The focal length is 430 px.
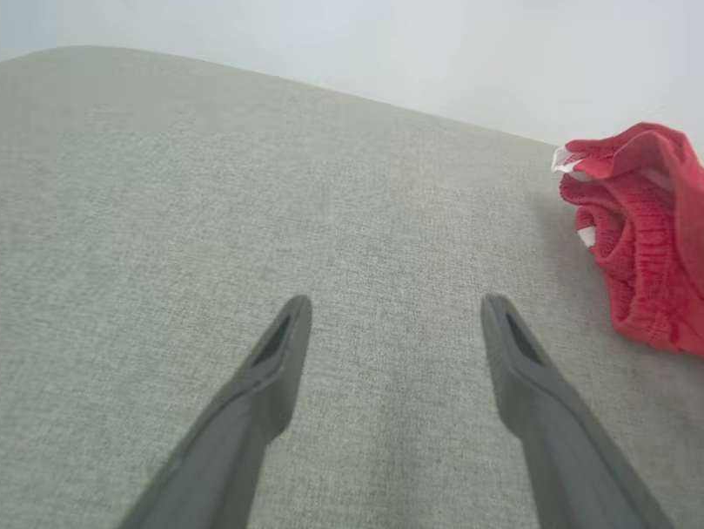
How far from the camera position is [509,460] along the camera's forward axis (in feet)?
0.493

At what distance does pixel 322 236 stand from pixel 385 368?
0.082 meters

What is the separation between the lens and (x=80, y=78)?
1.102ft

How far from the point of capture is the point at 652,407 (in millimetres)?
173

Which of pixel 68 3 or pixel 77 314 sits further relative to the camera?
pixel 68 3

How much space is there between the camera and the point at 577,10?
19.57 inches

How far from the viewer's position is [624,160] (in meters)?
0.202

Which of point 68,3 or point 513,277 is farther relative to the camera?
point 68,3

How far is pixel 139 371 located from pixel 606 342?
21.0 centimetres

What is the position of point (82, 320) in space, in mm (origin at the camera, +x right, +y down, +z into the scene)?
(-106, 22, 172)

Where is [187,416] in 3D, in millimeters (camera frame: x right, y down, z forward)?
(-58, 54, 150)

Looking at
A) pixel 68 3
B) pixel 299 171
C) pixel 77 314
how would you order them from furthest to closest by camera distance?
pixel 68 3 > pixel 299 171 > pixel 77 314

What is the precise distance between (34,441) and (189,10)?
0.549m

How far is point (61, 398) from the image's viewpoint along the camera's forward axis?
0.491ft

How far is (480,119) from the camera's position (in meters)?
0.578

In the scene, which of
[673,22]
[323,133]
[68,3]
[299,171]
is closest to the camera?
[299,171]

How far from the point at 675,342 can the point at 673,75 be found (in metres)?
0.517

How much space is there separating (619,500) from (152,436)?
0.142 m

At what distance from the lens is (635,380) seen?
18.2cm

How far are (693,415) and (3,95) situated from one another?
0.457 meters

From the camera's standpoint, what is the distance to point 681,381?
0.185 metres

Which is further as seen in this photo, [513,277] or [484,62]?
[484,62]

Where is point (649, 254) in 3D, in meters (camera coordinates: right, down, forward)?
(0.141, -0.006, 0.186)
